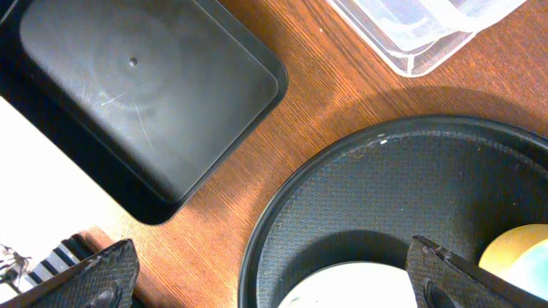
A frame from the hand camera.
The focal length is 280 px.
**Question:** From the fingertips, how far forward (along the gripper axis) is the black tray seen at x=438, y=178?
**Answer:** Something like 15.6 cm.

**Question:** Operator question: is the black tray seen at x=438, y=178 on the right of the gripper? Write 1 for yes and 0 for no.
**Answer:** 1

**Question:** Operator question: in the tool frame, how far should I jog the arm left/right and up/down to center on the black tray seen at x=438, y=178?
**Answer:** The gripper should go 15.6 cm to the right and 6.4 cm down.

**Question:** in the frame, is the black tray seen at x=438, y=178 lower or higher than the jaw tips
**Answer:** In the frame, the black tray seen at x=438, y=178 appears higher than the jaw tips.

